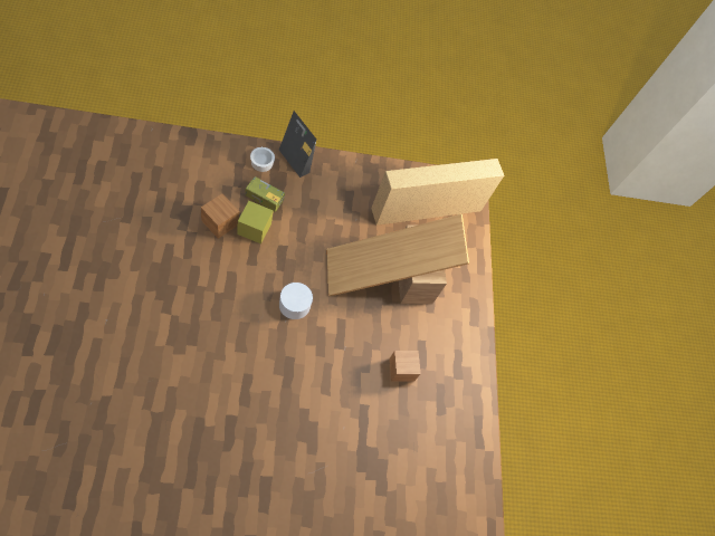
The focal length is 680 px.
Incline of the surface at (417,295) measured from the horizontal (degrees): 90
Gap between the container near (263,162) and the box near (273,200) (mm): 22
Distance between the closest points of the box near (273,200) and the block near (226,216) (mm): 38
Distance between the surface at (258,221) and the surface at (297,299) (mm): 124
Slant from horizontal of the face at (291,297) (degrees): 0
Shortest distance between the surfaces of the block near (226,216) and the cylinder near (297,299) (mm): 122
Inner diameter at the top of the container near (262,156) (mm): 29
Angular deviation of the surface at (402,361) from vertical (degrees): 90
